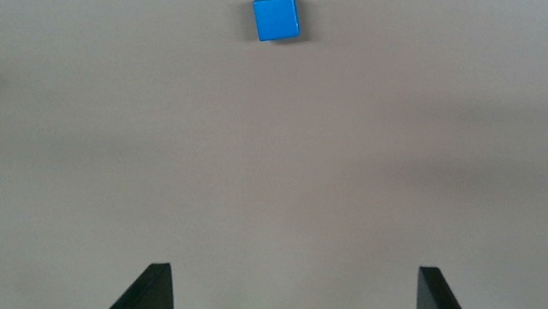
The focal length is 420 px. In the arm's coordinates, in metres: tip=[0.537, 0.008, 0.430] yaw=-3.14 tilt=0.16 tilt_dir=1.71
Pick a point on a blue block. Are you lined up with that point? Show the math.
Blue block: at (275, 13)
Where the gripper would land: (309, 83)
Offset right in the picture ~ -0.039 m
Offset up in the picture ~ 0.095 m
Picture right, in the arm's axes = (cos(yaw), sin(yaw)) = (cos(-3.14), sin(-3.14)) = (-1.000, -0.002)
Picture up, in the arm's axes = (-sin(yaw), cos(yaw)) = (0.002, -1.000)
Move = offset right * picture right + offset up * picture up = -0.039 * (-1.000, -0.002) + 0.095 * (0.002, -1.000) = (0.039, -0.095) m
Goal = tip + move = (0.537, 0.008) + (0.039, -0.095) = (0.576, -0.087) m
Distance to move = sqrt(0.039**2 + (-0.095)**2) = 0.103 m
Lined up (within 0.02 m)? 0.103 >= 0.02, so no
